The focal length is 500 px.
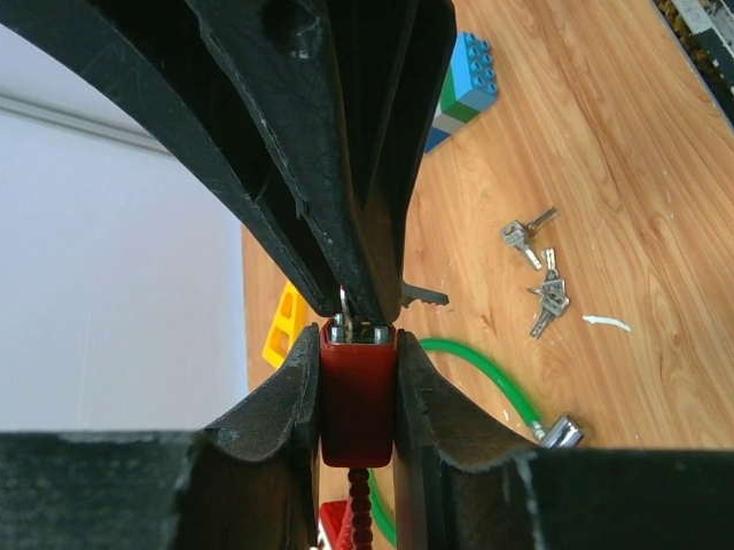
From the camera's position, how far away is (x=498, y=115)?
0.431 m

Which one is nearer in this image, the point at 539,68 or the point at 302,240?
the point at 302,240

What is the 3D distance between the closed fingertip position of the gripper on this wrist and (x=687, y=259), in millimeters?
236

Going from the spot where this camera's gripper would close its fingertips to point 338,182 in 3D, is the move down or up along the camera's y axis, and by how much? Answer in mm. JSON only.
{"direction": "up", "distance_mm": 36}

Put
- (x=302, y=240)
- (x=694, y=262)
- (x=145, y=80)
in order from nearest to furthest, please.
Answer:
(x=145, y=80)
(x=302, y=240)
(x=694, y=262)

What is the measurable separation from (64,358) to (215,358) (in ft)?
0.700

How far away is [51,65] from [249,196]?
860 mm

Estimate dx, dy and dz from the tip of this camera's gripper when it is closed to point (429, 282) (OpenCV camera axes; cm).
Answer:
(6.0, -1.2, 32.3)

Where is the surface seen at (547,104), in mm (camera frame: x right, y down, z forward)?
(142, -134, 390)

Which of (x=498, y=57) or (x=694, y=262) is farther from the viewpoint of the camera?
(x=498, y=57)

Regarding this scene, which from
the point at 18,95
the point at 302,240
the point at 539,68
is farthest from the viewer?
the point at 18,95

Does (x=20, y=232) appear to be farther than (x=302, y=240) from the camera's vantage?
Yes

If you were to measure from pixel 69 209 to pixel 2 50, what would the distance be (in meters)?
0.243

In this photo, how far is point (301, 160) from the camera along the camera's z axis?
0.301 ft

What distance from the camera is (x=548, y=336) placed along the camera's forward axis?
14.04 inches

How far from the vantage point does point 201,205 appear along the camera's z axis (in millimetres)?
927

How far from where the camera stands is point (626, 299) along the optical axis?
1.030ft

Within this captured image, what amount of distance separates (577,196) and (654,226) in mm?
61

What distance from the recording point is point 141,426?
0.703m

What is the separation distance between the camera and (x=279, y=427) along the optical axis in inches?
3.09

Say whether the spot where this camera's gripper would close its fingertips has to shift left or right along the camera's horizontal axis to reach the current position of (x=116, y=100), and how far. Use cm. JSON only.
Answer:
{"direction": "left", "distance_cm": 4.4}

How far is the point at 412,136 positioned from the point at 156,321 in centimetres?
75.2

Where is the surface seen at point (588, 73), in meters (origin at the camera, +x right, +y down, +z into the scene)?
(0.163, -0.148, 0.363)

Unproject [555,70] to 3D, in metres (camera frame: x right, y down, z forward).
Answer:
(0.148, -0.161, 0.388)

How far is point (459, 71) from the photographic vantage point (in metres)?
0.434

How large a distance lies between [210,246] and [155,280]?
4.81 inches

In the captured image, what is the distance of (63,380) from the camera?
2.216ft
